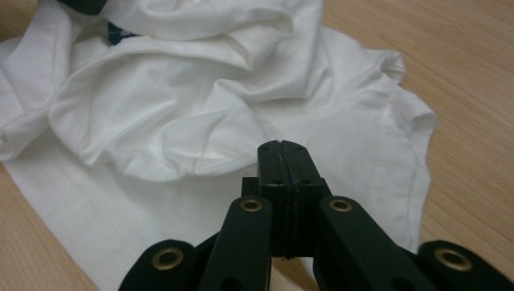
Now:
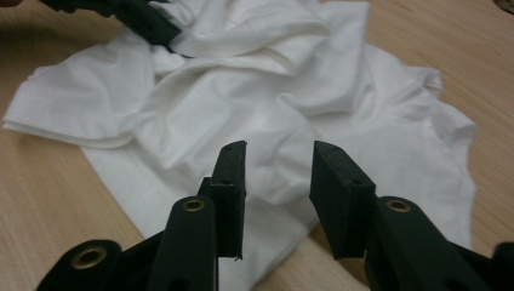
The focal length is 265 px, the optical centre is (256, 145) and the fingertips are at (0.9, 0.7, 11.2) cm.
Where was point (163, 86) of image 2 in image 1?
[88, 69]
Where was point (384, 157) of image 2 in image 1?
[336, 146]
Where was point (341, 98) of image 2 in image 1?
[290, 84]
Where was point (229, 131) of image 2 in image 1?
[163, 119]
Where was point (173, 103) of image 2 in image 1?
[101, 89]
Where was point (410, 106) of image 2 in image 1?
[368, 92]
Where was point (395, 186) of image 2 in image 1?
[345, 177]
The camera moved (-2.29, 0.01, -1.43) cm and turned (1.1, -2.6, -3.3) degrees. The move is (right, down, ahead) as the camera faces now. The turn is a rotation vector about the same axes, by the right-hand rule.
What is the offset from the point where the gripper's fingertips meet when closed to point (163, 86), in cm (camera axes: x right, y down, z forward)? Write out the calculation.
In image 1: (88, 69)
Lens distortion: small
With the camera's turn undone = (88, 69) rotated by (-1.1, 2.6, 3.3) degrees = (110, 68)
Disparity in x = 110 - 163 = -53 px
Pixels from centre = 110 - 256 = -146 px
Depth = (focal length * move right - pixels from centre * move ahead) / disparity = (265 * (-2.29) - (-146) * (-1.43)) / (-53) = (-606.85 - 208.78) / (-53) = -815.63 / (-53) = 15.4 cm
Right of the camera = (x - centre x) * depth / focal length = (163 - 256) * 15.4 / 265 = -5.4 cm
Down from the camera = (y - centre y) * depth / focal length = (86 - 145) * 15.4 / 265 = -3.4 cm
Offset = (right, down, depth) - fingertips = (-5.4, -3.4, 15.4) - (0.9, 0.7, 11.2) = (-6.3, -4.1, 4.2) cm
Between the fingers? no
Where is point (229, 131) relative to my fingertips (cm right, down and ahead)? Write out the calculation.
In image 1: (163, 119)
Lens distortion: small
With the camera's turn undone = (163, 119) rotated by (-1.1, 2.6, 3.3) degrees = (178, 120)
Disparity in x = 178 - 229 = -51 px
Pixels from centre = 178 - 256 = -78 px
Depth = (focal length * move right - pixels from centre * move ahead) / disparity = (265 * (-2.29) - (-78) * (-1.43)) / (-51) = (-606.85 - 111.54) / (-51) = -718.39 / (-51) = 14.1 cm
Right of the camera = (x - centre x) * depth / focal length = (229 - 256) * 14.1 / 265 = -1.4 cm
Down from the camera = (y - centre y) * depth / focal length = (131 - 145) * 14.1 / 265 = -0.7 cm
Offset = (right, down, depth) - fingertips = (-1.4, -0.7, 14.1) - (0.9, 0.7, 11.2) = (-2.3, -1.4, 2.9) cm
Between the fingers? no
